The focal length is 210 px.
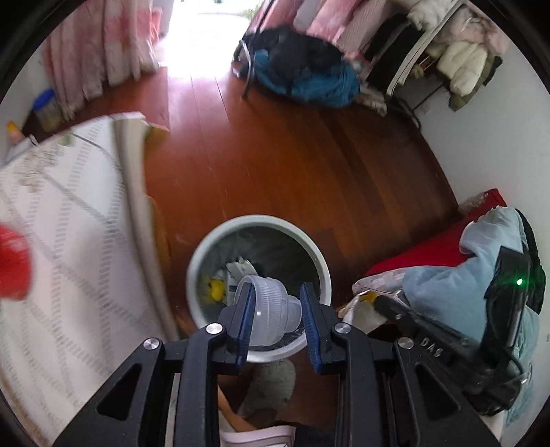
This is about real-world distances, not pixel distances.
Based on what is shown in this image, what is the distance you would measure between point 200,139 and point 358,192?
2.231ft

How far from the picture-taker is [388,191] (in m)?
0.96

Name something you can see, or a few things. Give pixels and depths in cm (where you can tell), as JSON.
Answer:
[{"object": "white checked cloth", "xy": [62, 241]}, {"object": "clear plastic cup", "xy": [270, 315]}, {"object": "wooden floor", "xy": [292, 155], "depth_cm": 79.5}, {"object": "red can", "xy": [12, 261]}, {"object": "white trash bin", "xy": [309, 248], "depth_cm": 38.5}]

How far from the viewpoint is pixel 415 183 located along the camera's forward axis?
3.635 ft

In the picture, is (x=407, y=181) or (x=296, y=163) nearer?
(x=296, y=163)

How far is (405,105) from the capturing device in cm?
126.5

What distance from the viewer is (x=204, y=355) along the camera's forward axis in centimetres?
6.0

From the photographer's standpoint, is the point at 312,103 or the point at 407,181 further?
the point at 407,181

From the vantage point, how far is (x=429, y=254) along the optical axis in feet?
1.67

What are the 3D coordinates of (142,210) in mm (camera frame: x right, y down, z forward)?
(-145, -25, 196)

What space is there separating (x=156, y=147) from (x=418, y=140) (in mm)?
1852

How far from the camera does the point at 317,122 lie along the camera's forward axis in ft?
3.01

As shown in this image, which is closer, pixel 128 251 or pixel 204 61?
pixel 128 251

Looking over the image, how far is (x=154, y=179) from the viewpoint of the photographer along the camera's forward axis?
22.81 inches

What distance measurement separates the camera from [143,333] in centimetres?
13.8

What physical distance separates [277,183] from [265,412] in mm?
721

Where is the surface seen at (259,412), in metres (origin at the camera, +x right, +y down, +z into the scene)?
(-0.043, 0.460, 0.401)

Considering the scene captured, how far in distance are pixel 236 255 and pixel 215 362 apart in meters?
0.43
